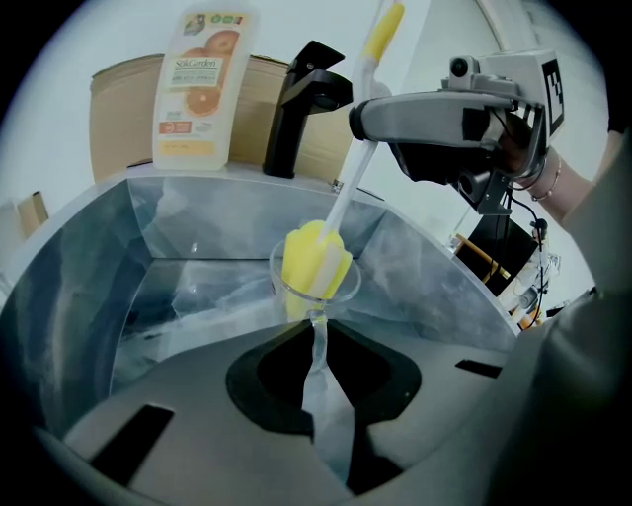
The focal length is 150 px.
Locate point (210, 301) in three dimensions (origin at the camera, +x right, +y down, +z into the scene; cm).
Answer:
(-13.8, 6.9, 16.9)

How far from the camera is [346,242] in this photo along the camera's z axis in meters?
0.287

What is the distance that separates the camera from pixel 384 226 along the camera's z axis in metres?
0.271

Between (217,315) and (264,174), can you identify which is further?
(264,174)

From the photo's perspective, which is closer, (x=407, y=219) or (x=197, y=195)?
(x=197, y=195)

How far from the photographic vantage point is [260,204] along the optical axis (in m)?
0.190

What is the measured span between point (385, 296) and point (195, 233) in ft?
1.108

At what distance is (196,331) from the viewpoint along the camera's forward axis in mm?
134

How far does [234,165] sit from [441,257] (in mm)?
349

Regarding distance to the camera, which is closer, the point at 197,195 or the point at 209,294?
the point at 197,195

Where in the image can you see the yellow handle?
(382, 25)

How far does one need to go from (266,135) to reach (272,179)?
0.135m

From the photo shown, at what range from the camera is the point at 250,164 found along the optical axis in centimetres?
23.8

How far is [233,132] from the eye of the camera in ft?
0.711

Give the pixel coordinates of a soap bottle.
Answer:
(202, 84)

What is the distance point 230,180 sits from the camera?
0.159 m

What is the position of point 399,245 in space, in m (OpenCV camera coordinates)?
(0.151, -0.009, 0.244)

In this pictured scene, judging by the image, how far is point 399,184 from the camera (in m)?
0.491

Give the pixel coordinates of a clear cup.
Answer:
(317, 289)

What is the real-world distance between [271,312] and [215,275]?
10.4 cm
